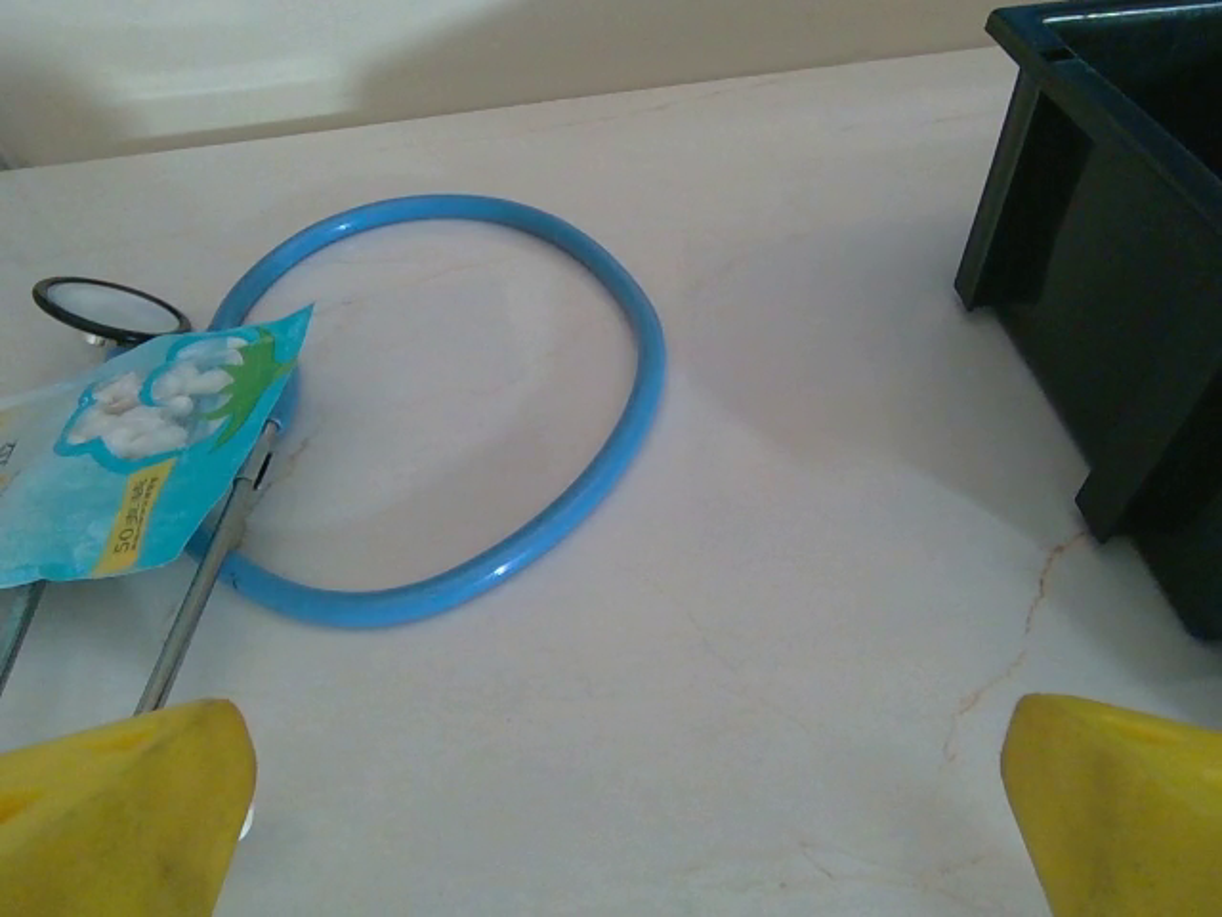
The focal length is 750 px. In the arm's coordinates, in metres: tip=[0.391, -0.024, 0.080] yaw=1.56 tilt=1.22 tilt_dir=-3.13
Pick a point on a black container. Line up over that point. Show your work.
Black container: pixel (1093, 253)
Where the gripper would land: (648, 884)
Error right in the image: about 0.113 m
Error up in the image: about 0.121 m
Image right, in the arm's axes = (cos(yaw), sin(yaw)) = (cos(1.56), sin(1.56)) = (0.011, 1.000)
Image up, in the arm's axes = (-sin(yaw), cos(yaw)) = (-1.000, 0.011)
Move = error right * image right + error up * image up = 0.113 * (0.011, 1.000) + 0.121 * (-1.000, 0.011) = (-0.120, 0.114) m
Goal = tip + move = (0.391, -0.024) + (-0.120, 0.114) = (0.271, 0.090) m
Length of the move = sqrt((-0.120)^2 + 0.114^2) = 0.166 m
Lined up already (within 0.02 m)? 0.166 >= 0.02, so no
